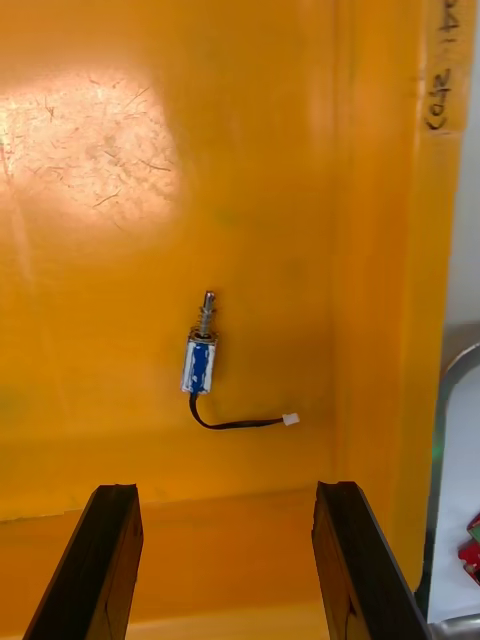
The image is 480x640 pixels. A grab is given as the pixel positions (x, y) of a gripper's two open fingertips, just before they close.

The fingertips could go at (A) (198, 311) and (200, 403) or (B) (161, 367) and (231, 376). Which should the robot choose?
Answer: B

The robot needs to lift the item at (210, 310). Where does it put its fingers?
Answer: [[161, 358], [233, 365]]

